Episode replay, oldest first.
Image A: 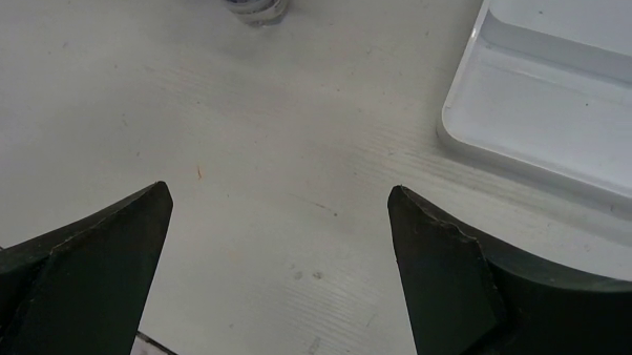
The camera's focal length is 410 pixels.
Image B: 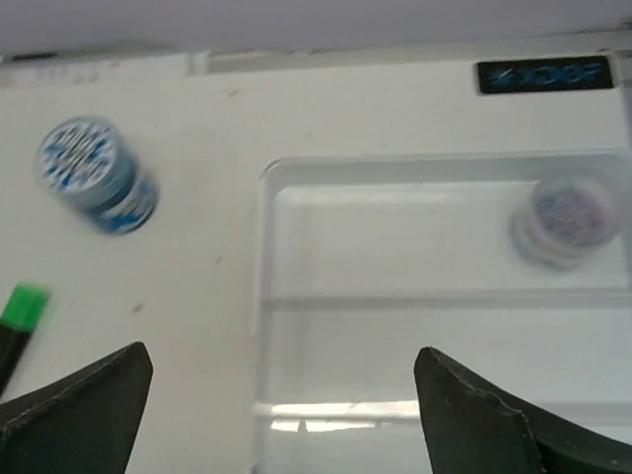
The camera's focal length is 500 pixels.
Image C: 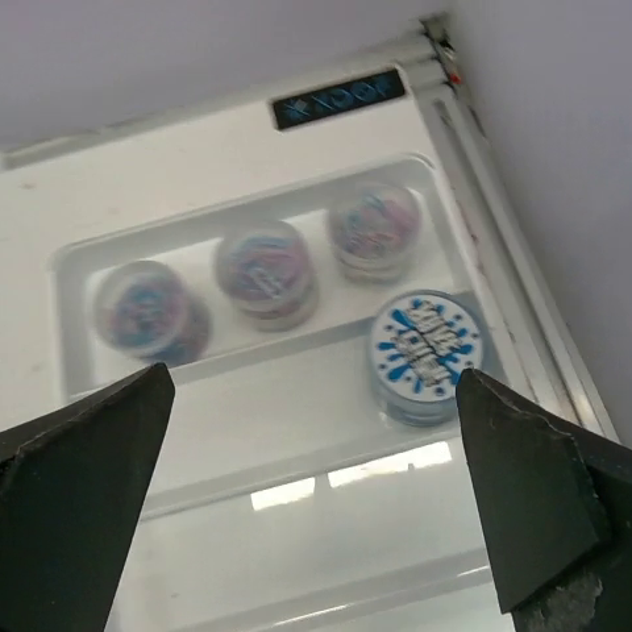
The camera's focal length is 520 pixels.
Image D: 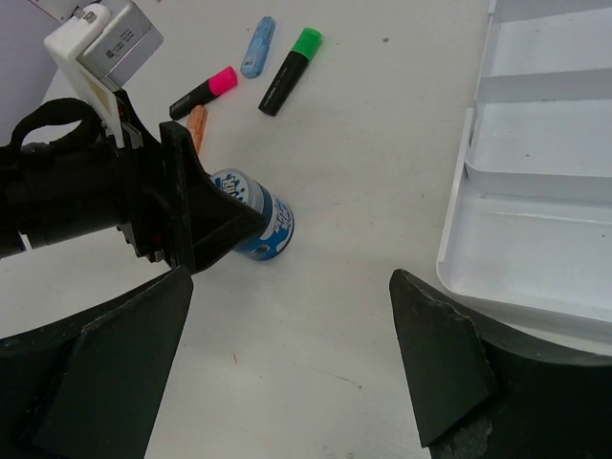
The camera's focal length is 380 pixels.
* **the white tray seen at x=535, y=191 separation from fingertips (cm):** 20
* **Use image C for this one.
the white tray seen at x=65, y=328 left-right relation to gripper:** left
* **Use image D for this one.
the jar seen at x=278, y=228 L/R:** left
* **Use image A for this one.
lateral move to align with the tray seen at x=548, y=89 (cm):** right 19
